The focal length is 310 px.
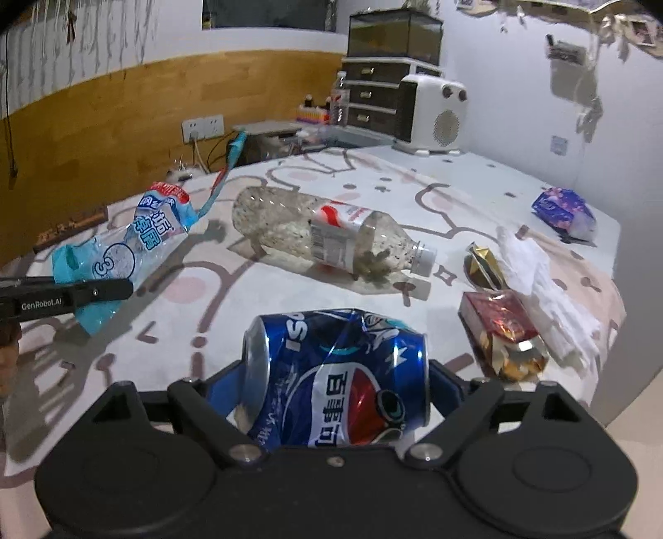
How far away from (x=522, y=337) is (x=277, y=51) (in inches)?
53.50

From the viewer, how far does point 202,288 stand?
291 millimetres

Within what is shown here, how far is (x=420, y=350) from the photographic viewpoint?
12.1cm

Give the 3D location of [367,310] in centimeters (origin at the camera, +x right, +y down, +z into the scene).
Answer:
(2.6, 2.0, 27.8)

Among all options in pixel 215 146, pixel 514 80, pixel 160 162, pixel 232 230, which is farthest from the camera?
pixel 215 146

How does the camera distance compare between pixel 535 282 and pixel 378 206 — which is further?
pixel 378 206

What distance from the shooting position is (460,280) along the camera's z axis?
0.321 meters

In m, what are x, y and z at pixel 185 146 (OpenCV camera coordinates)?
(-0.598, -0.549, 1.005)

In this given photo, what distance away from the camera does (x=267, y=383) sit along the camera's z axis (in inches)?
4.12

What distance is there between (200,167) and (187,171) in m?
0.078

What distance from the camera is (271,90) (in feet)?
3.568

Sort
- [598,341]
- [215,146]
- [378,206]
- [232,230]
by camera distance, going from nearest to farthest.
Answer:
[598,341] < [232,230] < [378,206] < [215,146]

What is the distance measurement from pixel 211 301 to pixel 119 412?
217mm

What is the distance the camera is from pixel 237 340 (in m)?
0.241

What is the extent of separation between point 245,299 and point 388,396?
0.204 m

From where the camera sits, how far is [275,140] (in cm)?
94.5

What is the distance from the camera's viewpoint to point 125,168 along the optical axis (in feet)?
2.923

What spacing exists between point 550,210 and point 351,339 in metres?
0.556

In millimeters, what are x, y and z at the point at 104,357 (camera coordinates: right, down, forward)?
(-206, 61, 209)

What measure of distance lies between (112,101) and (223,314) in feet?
3.562

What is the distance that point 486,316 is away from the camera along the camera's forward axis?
0.241m

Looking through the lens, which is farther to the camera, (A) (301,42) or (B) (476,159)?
(A) (301,42)

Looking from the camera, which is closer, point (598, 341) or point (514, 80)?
point (598, 341)
